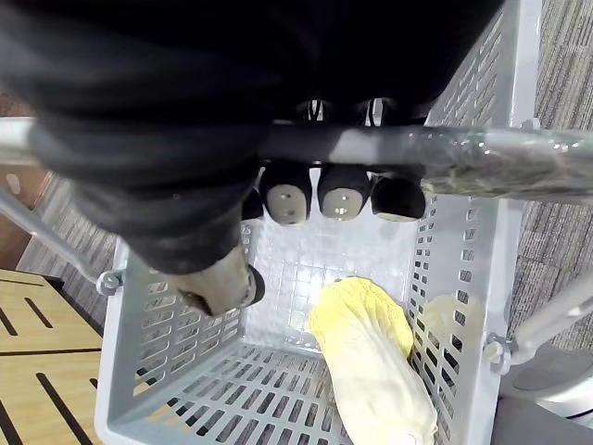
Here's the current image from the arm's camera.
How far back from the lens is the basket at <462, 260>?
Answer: 19.3 cm.
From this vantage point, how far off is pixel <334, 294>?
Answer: Estimated at 33.9 cm.
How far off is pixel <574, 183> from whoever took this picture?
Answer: Roughly 7.1 cm.
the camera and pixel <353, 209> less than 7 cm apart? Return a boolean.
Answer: False
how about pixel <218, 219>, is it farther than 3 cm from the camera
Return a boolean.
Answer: True
